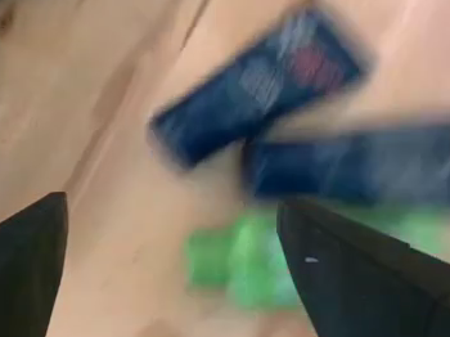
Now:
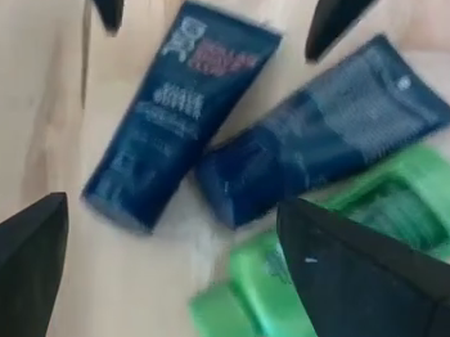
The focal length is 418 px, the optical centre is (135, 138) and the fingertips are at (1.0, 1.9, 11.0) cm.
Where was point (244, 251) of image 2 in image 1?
[253, 217]
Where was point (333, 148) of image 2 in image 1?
[360, 177]
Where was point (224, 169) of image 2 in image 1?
[269, 150]
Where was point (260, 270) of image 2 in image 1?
[255, 238]
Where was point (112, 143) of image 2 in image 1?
[189, 94]
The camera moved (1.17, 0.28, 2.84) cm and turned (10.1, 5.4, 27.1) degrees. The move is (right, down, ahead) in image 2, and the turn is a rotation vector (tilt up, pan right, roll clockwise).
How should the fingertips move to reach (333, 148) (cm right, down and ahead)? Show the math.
Match in image 1: (360, 177)
Lens distortion: small
With the camera's turn undone = (360, 177) rotated by (-10.1, -5.4, -27.1) degrees = (325, 151)
Disparity in x = 325 − 333 = -8 px, too small to triangulate
Estimated depth ≈ 14.2 cm
Right of the camera = (x − centre x) × depth / focal length = (333 − 135) × 14.2 / 418 = 6.7 cm
Down from the camera = (y − centre y) × depth / focal length = (148 − 138) × 14.2 / 418 = 0.3 cm
From the fingertips = (right, down, depth) − fingertips = (6.7, 0.3, 14.2) − (1.0, 1.9, 11.0) = (5.7, -1.6, 3.2) cm
Between the fingers? no
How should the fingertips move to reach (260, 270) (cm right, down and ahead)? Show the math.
Match in image 1: (255, 238)
Lens distortion: small
With the camera's turn undone = (255, 238) rotated by (-10.1, -5.4, -27.1) degrees = (269, 254)
Disparity in y = 254 − 270 = -16 px
Pixels from centre = 254 − 138 = 116 px
Depth = (focal length × move down − pixels from centre × move ahead) / disparity = (418 × 0.28 − 116 × 2.84) / (-16) = (117.04 − 329.44) / (-16) = -212.4 / (-16) = 13.3 cm
Right of the camera = (x − centre x) × depth / focal length = (260 − 135) × 13.3 / 418 = 4.0 cm
Down from the camera = (y − centre y) × depth / focal length = (270 − 138) × 13.3 / 418 = 4.2 cm
From the fingertips = (right, down, depth) − fingertips = (4.0, 4.2, 13.3) − (1.0, 1.9, 11.0) = (3.0, 2.3, 2.3) cm
Between the fingers? no
